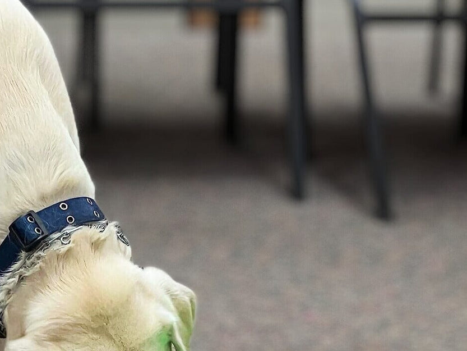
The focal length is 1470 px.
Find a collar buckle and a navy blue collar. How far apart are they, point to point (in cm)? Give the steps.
Collar buckle: at (28, 231), depth ≈ 162.6 cm
Navy blue collar: at (28, 242), depth ≈ 162.6 cm
Offset across the image ≈ 1.3 cm
Depth offset = 162.6 - 162.6 = 0.0 cm
Straight-line distance = sqrt(offset across the image^2 + depth offset^2) = sqrt(1.3^2 + 0.0^2) = 1.3 cm
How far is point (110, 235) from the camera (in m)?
1.662
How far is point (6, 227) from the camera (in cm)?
166.6
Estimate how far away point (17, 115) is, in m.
1.691
